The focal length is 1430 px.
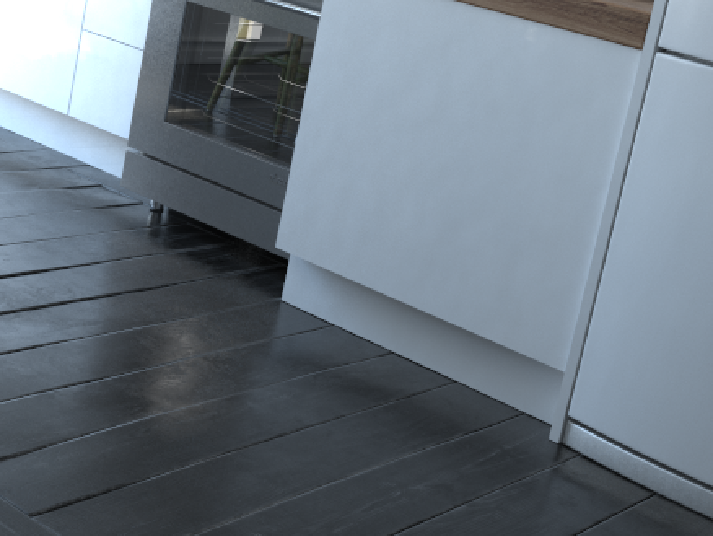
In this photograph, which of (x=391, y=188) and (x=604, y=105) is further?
(x=391, y=188)

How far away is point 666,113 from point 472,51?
17.8 inches

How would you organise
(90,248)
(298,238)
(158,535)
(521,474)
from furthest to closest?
(90,248)
(298,238)
(521,474)
(158,535)

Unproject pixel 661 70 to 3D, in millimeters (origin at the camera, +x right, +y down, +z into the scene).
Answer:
(576, -373, 2716)

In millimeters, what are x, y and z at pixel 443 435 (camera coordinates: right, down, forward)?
(168, 324, 2864)

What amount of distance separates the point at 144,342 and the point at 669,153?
3.71 ft

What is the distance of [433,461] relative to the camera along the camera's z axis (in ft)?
8.97

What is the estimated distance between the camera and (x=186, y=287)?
3.40 m

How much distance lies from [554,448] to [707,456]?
316 mm

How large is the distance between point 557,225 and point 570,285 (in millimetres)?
122

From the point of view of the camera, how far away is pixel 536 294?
9.67ft

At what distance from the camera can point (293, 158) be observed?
3.29m

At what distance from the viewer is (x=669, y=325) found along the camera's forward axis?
9.03 feet

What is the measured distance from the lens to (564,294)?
2908 mm

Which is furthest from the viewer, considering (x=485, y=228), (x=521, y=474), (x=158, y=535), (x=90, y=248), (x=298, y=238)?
(x=90, y=248)

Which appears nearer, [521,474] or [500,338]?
[521,474]

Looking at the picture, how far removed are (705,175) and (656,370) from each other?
0.39 metres

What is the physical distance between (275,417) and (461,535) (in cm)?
47

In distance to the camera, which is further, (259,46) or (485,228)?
(259,46)

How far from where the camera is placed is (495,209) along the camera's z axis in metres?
2.98

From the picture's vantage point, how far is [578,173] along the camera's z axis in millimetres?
2855

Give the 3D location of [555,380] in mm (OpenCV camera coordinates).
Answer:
(410, 227, 3023)

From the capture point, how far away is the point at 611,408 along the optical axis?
2.86 metres
